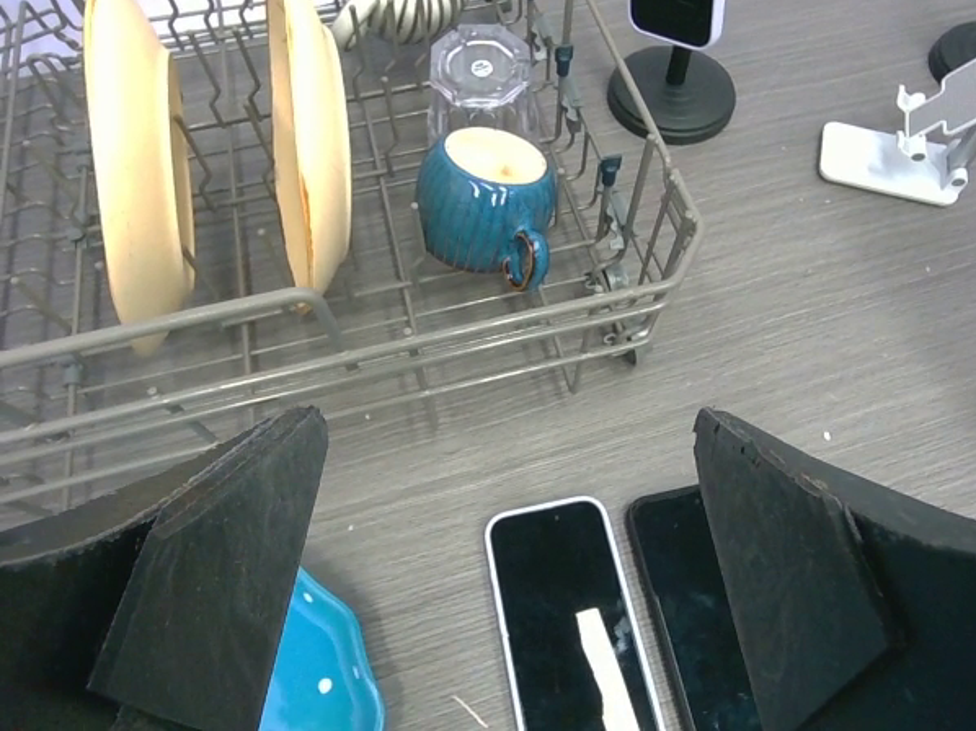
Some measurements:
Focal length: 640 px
How far laterally do the gripper fingers have to travel to be aligned with the blue plate at x=319, y=676? (Unit: mm)

left 107 mm

